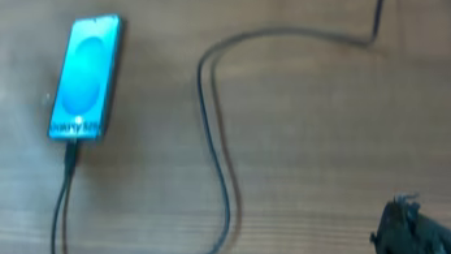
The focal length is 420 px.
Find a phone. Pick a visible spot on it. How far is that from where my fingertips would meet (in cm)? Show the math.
Where the fingertips would meet: at (174, 221), depth ≈ 9.5 cm
Phone: at (85, 85), depth ≈ 46.0 cm
Ahead = object depth - fingertip depth = 46.0 - 9.5 = 36.5 cm
Right of the fingertips ≈ -9.8 cm
Down from the fingertips ≈ -1.4 cm
Straight-line distance = √(ahead² + right² + down²) = √(36.5² + (-9.8)² + (-1.4)²) = 37.8 cm
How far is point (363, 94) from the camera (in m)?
0.350
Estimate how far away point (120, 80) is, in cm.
45.5
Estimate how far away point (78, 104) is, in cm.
45.1
